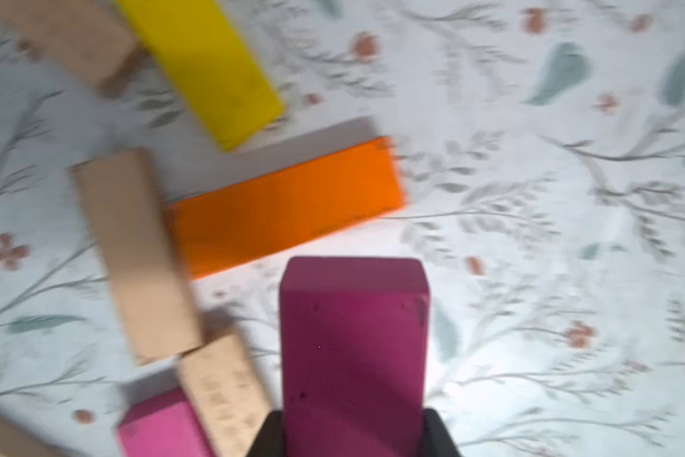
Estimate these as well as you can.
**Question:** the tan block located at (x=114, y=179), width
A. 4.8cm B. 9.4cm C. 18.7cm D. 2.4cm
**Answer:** D

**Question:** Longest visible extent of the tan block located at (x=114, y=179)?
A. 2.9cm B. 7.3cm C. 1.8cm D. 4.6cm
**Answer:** B

